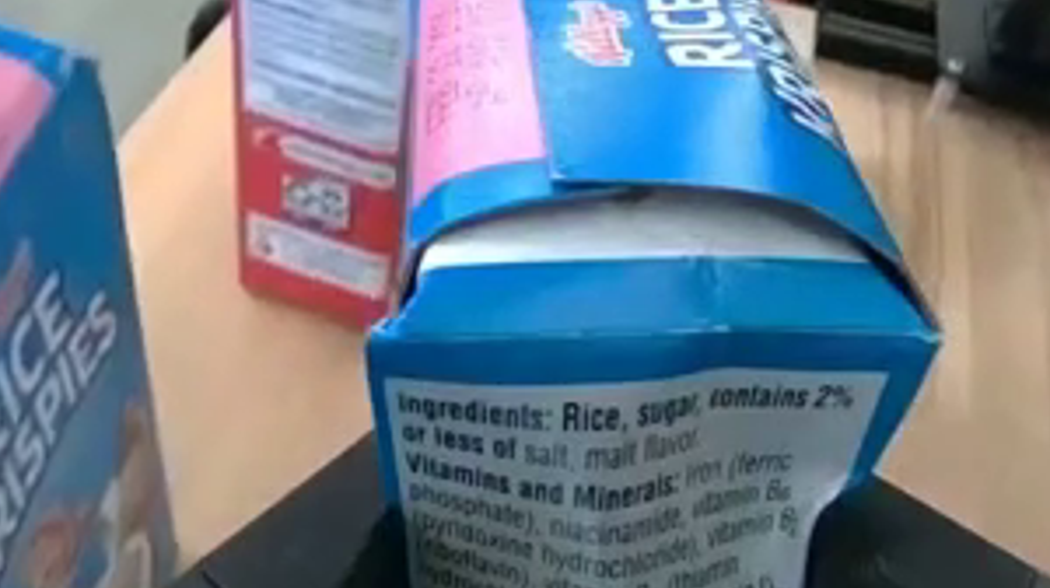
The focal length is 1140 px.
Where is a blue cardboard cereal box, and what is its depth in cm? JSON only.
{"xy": [631, 400], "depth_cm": 7.7}
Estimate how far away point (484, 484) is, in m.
0.083
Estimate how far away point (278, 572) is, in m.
0.074
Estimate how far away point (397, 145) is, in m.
0.243
